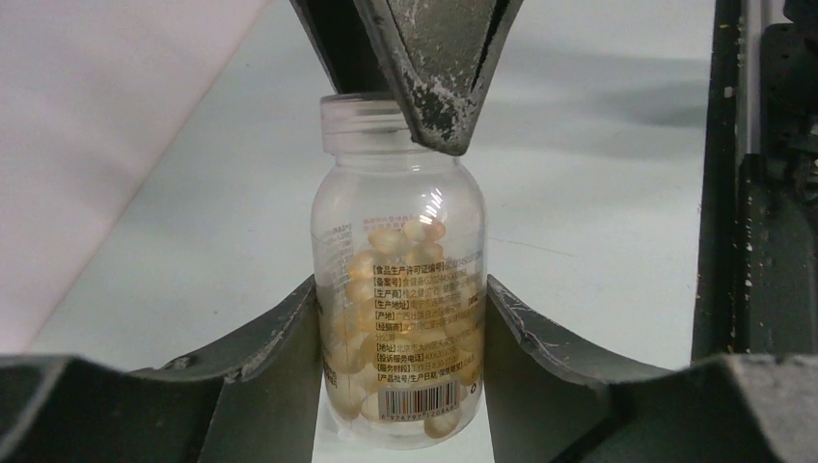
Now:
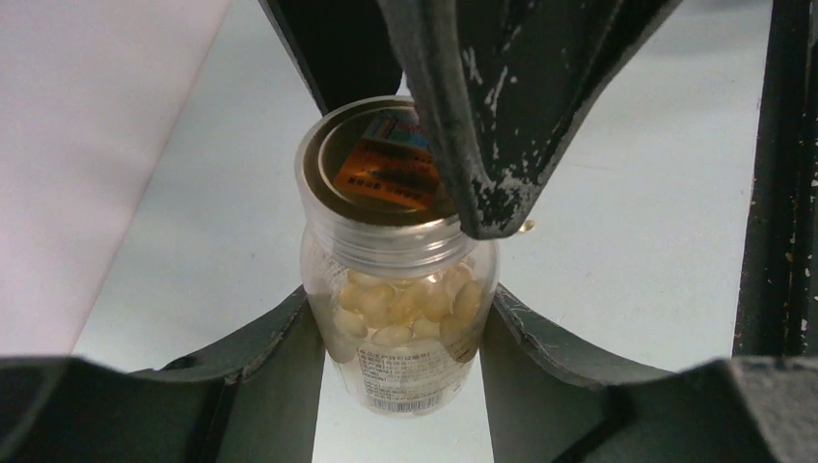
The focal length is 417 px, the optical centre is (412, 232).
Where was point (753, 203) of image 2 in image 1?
[698, 296]
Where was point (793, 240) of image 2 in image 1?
[733, 334]
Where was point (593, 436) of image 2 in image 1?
on the gripper
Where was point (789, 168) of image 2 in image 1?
[727, 267]
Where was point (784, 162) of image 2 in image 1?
[723, 262]
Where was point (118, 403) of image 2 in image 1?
on the gripper
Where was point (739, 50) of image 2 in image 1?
[682, 161]
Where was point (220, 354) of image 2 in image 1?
on the gripper
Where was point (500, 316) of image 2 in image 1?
on the gripper
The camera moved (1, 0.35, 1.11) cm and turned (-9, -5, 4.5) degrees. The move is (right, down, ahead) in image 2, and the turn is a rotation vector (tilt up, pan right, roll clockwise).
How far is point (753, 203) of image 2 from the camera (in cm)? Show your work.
In image 1: (698, 296)
Lens distortion: small
Without the rotation = (698, 296) rotated by (9, 5, -4.5) degrees = (754, 207)
Shift in y = 207 − 203 = 4 px, too small to triangulate
Depth by eye ≈ 31.2 cm
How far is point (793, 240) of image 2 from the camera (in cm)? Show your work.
In image 1: (733, 334)
Lens distortion: small
Without the rotation = (733, 334) rotated by (9, 5, -4.5) degrees = (792, 244)
Shift in y = 244 − 240 = 4 px, too small to triangulate
Depth by eye ≈ 29.6 cm
